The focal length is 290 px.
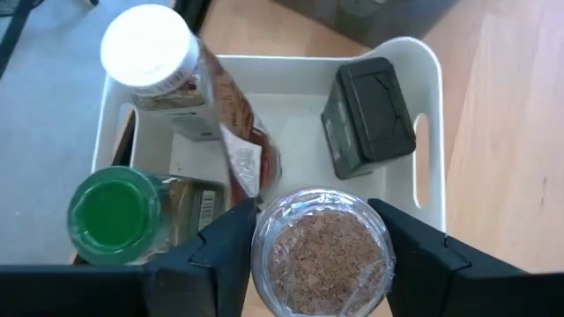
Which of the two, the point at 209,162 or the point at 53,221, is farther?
the point at 53,221

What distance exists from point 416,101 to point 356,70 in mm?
50

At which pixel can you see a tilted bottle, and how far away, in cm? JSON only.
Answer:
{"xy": [189, 97], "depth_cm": 15.4}

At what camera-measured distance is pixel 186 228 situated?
0.500 feet

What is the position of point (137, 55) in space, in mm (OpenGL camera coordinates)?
(-71, 51, -136)

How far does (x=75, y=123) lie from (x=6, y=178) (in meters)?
0.341

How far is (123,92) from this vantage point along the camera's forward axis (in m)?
0.183

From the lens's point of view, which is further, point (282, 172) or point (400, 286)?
point (282, 172)

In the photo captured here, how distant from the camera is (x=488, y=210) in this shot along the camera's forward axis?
8.78 inches

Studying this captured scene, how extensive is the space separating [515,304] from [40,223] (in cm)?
146.3

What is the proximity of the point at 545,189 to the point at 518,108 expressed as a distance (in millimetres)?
68

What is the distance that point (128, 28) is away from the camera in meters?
0.139

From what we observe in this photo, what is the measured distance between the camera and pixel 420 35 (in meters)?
0.248

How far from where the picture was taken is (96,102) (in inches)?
45.56

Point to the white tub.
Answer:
(423,132)

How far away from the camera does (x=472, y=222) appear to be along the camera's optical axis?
8.75 inches

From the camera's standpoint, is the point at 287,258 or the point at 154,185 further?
the point at 154,185

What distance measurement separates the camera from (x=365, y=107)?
0.504 ft

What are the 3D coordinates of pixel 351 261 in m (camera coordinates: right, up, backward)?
(0.017, -0.025, -0.072)
